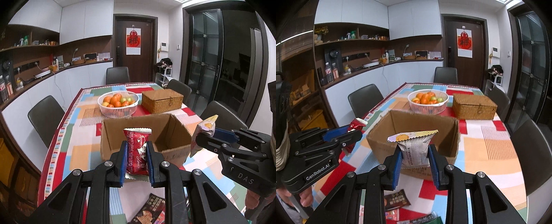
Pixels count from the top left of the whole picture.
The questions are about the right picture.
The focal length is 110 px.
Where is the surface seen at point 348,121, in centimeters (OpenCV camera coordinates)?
(-77.7, 3.0, 104.5)

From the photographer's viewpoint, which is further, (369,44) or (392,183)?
(369,44)

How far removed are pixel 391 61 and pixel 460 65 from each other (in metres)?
1.49

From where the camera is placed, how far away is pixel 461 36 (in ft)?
5.29

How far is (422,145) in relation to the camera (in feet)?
0.34

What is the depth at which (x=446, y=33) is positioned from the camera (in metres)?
1.67

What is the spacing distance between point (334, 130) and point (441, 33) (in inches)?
80.16

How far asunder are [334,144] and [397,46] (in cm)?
251.3

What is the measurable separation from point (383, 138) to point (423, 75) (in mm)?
1845

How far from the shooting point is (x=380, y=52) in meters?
1.95

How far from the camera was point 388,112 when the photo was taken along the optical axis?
363 millimetres

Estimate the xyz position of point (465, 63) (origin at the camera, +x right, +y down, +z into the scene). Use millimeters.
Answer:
(1108, -1235, 1939)

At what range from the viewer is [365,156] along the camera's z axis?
15.13 inches

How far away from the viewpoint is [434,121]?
331mm

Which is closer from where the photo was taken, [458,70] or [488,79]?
[488,79]

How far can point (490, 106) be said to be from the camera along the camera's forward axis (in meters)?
0.48
